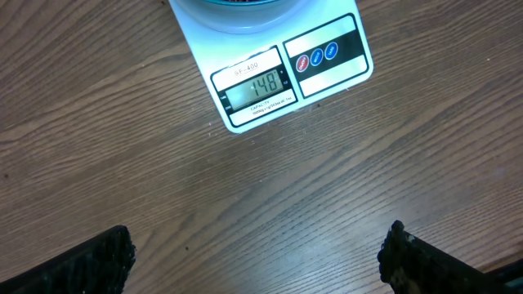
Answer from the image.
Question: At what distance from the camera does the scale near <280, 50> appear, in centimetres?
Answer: 24.4 cm.

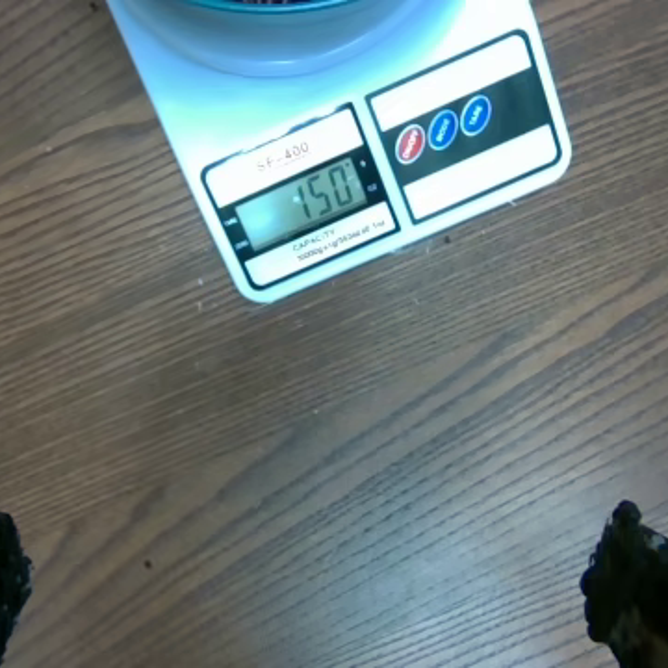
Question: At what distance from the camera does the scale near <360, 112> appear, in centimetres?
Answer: 24.4 cm.

